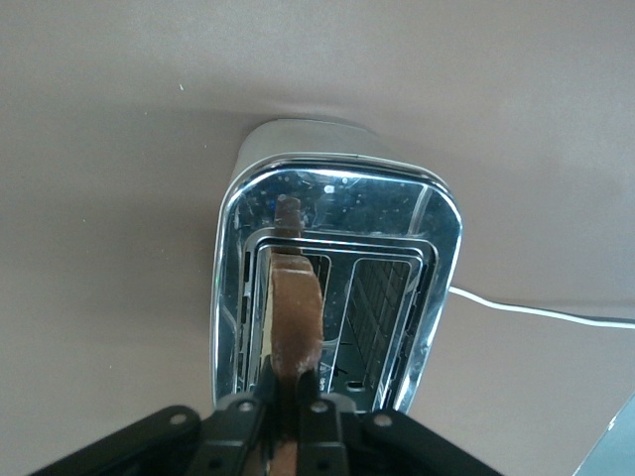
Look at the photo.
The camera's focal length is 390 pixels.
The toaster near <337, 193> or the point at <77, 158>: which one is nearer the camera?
the toaster near <337, 193>

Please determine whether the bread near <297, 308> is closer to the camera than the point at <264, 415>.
no

